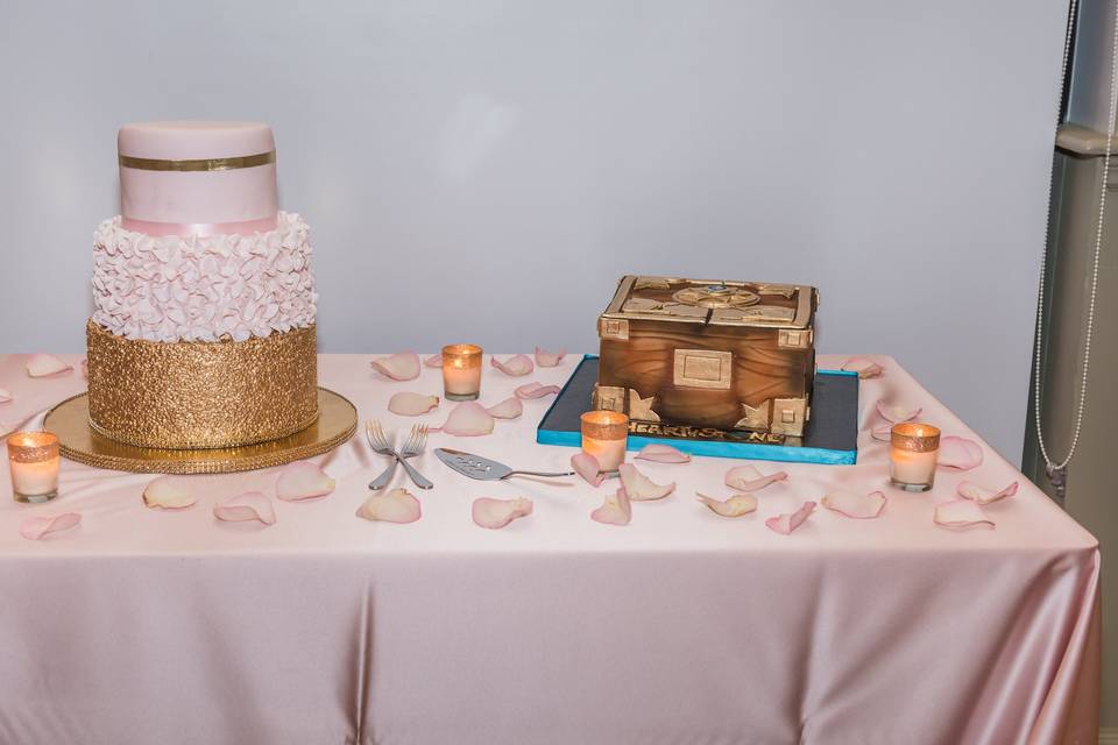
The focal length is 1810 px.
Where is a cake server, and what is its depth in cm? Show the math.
Position in the image: (486, 466)
Endpoints: (434, 453), (572, 475)
Apparent size = sqrt((572 - 434)^2 + (475 - 453)^2) = 140 px
True size: about 14.4 cm
Distance = focal length * true size / apparent size = 1810 * 14.4 / 140 = 186.2 cm
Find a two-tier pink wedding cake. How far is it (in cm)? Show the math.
Position in the image: (202, 295)
Endpoints: (197, 122), (204, 446)
Apparent size = sqrt((204 - 197)^2 + (446 - 122)^2) = 324 px
True size: about 33.1 cm
Distance = focal length * true size / apparent size = 1810 * 33.1 / 324 = 184.9 cm
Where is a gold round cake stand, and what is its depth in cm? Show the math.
Position in the image: (199, 460)
Endpoints: (59, 446), (351, 437)
Apparent size = sqrt((351 - 59)^2 + (446 - 437)^2) = 292 px
True size: about 30.3 cm
Distance = focal length * true size / apparent size = 1810 * 30.3 / 292 = 187.8 cm
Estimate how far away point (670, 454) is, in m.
1.899
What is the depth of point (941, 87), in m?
2.470
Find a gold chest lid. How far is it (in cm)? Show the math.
Position in the image: (712, 303)
Endpoints: (614, 298), (816, 305)
Apparent size = sqrt((816 - 614)^2 + (305 - 298)^2) = 202 px
True size: about 22.7 cm
Distance = focal length * true size / apparent size = 1810 * 22.7 / 202 = 203.4 cm
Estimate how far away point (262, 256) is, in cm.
184.9
